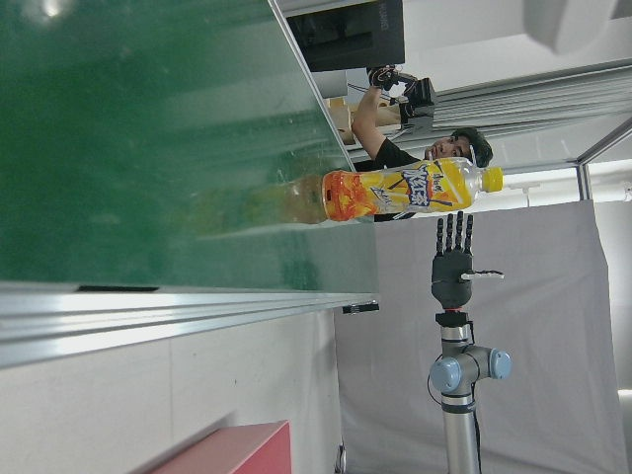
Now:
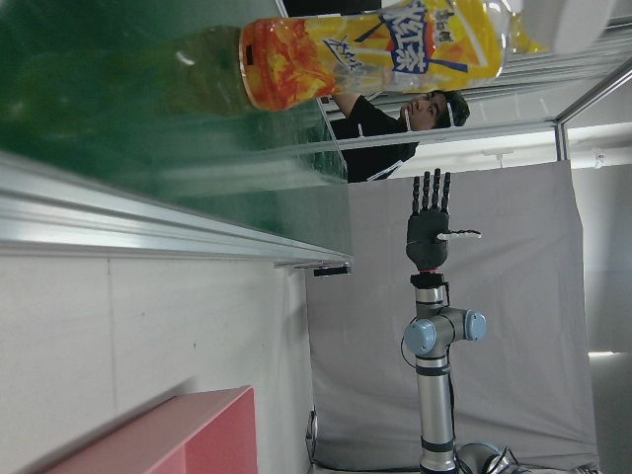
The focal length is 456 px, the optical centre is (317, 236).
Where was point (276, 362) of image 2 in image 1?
[306, 397]
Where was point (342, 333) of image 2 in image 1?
[369, 368]
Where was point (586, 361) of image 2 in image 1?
[616, 401]
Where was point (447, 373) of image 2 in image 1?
[473, 411]
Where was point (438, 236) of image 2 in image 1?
[462, 276]
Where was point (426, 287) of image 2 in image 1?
[451, 326]
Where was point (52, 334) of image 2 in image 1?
[127, 374]
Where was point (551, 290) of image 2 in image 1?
[577, 328]
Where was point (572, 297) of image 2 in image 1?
[599, 335]
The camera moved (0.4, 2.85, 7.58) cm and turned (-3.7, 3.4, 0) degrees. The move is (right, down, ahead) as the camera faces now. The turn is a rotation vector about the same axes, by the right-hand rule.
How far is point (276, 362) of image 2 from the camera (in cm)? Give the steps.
In image 1: (306, 397)
Lens distortion: small
Without the rotation = (306, 397) rotated by (3.7, -3.4, 0) degrees = (279, 365)
Disparity in x = 279 − 276 = 3 px, too small to triangulate
Estimated depth ≈ 113.4 cm
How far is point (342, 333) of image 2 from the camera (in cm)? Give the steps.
In image 1: (369, 368)
Lens distortion: small
Without the rotation = (369, 368) rotated by (3.7, -3.4, 0) degrees = (341, 336)
Disparity in y = 336 − 333 = 3 px, too small to triangulate
Estimated depth ≈ 158.2 cm
